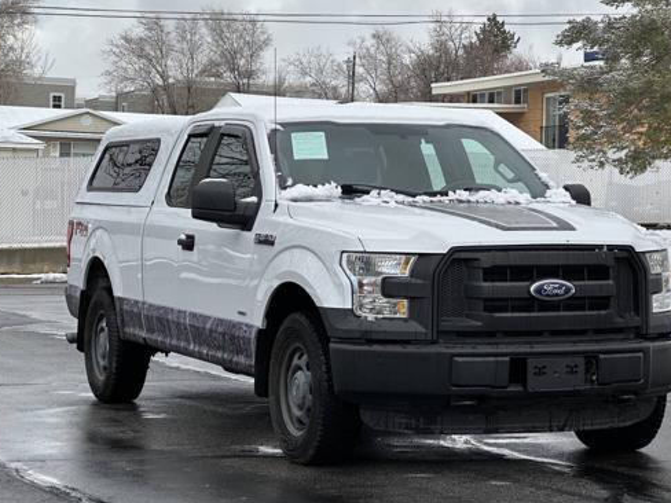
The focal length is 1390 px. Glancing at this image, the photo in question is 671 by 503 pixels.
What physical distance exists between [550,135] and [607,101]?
2731 cm

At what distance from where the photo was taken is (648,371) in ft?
24.3

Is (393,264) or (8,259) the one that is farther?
(8,259)

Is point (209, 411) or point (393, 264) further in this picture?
point (209, 411)

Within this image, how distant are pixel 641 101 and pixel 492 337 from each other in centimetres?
2041

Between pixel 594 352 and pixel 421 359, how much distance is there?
94 cm

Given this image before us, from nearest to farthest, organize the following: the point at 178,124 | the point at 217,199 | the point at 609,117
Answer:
the point at 217,199
the point at 178,124
the point at 609,117

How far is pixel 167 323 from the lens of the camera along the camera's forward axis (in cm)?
944

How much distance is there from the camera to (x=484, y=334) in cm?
722

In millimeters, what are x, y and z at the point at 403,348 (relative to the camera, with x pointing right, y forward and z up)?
(349, 7142, -497)

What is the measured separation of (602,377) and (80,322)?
16.6 feet

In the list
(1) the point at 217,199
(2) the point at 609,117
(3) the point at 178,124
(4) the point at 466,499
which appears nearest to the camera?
(4) the point at 466,499

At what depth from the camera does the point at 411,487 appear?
24.0 feet

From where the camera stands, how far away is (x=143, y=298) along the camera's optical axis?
9.82 metres

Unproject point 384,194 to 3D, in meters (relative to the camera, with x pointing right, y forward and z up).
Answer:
(0.29, 8.22, 0.34)

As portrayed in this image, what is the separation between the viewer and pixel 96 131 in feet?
188

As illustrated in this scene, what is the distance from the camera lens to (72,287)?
11.2m

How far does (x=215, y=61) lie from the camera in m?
78.9

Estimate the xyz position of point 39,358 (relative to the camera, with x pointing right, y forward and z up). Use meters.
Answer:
(-2.89, 13.68, -1.04)

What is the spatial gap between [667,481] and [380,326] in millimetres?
1822

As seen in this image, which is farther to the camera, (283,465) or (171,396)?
(171,396)

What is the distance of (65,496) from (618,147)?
73.0 feet

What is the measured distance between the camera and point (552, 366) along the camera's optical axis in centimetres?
716
